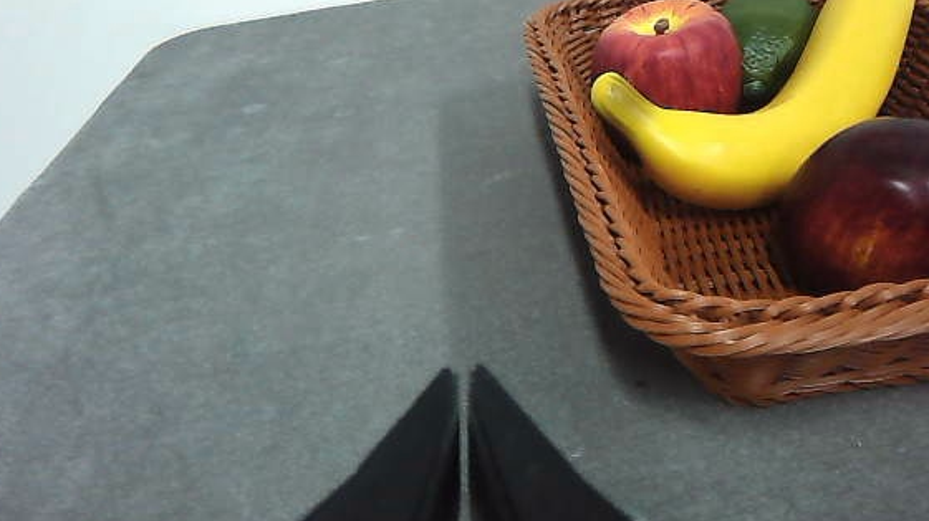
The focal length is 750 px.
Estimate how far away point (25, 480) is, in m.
0.275
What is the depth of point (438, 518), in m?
0.095
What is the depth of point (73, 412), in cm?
30.1
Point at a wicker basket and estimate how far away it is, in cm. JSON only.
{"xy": [689, 273], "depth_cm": 30.0}
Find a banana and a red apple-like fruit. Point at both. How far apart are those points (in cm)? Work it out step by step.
Banana: pixel (711, 159), depth ~ 29.8 cm
Red apple-like fruit: pixel (674, 47), depth ~ 33.1 cm
Gap across the image ~ 5.2 cm
Depth gap = 33.1 - 29.8 = 3.3 cm
Distance = sqrt(gap across the image**2 + depth gap**2) = sqrt(5.2**2 + 3.3**2) = 6.2 cm
